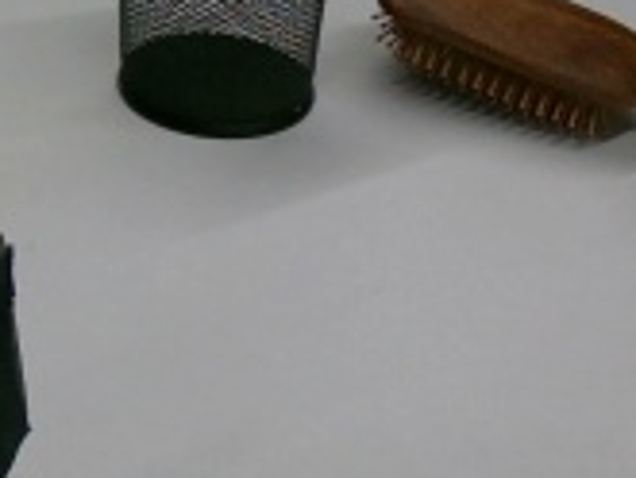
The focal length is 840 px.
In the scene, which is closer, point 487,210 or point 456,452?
point 456,452

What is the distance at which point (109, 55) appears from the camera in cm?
37.9

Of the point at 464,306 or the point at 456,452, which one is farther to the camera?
the point at 464,306

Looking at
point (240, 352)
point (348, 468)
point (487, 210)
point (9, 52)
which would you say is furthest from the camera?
point (9, 52)

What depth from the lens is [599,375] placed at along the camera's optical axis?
257 millimetres

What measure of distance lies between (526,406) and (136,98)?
19.7 cm

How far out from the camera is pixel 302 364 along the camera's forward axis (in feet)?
0.807

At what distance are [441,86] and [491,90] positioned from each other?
3.0 centimetres

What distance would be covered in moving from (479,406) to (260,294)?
0.077 m

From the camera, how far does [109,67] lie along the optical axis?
371 millimetres

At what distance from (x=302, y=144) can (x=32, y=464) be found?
0.176m

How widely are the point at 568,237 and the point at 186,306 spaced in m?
0.149

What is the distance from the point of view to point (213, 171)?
0.319 metres

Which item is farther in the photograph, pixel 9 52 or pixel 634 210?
pixel 9 52

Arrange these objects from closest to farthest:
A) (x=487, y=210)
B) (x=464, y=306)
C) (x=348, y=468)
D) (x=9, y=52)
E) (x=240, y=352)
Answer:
(x=348, y=468), (x=240, y=352), (x=464, y=306), (x=487, y=210), (x=9, y=52)

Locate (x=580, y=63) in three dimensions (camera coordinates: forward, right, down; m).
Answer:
(0.356, 0.113, -0.075)

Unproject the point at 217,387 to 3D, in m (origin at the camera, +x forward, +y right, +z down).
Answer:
(0.235, -0.027, 0.042)

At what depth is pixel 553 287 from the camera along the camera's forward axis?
29.0cm

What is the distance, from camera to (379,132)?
35.9 centimetres

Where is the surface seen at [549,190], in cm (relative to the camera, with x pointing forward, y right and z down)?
(34.0, 9.6, -2.0)

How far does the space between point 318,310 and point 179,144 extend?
10.3 cm

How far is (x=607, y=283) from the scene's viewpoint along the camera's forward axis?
0.296 m

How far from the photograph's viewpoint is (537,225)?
0.319 metres
